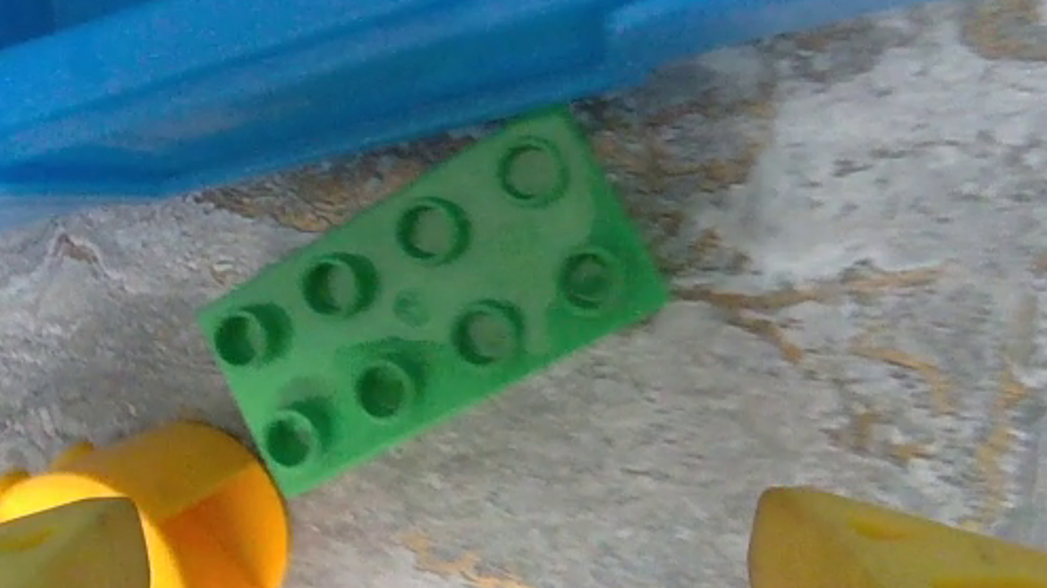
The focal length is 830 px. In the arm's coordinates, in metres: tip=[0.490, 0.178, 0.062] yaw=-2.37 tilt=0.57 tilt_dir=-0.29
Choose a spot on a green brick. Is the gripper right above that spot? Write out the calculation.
Green brick: at (438, 297)
Where the gripper would land: (523, 455)
Gap right in the image ≈ -0.007 m
Gap up in the image ≈ 0.025 m
Image right, in the arm's axes = (cos(yaw), sin(yaw)) = (cos(-2.37), sin(-2.37)) = (-0.717, -0.697)
Image up, in the arm's axes = (-sin(yaw), cos(yaw)) = (0.697, -0.717)
Move = gap right × image right + gap up × image up = -0.007 × (-0.717, -0.697) + 0.025 × (0.697, -0.717) = (0.022, -0.013) m
Target = tip + move = (0.490, 0.178) + (0.022, -0.013) = (0.512, 0.165) m
Distance to move = √(0.022² + (-0.013)²) = 0.026 m
Lined up (within 0.02 m)? 0.026 ≥ 0.02, so no
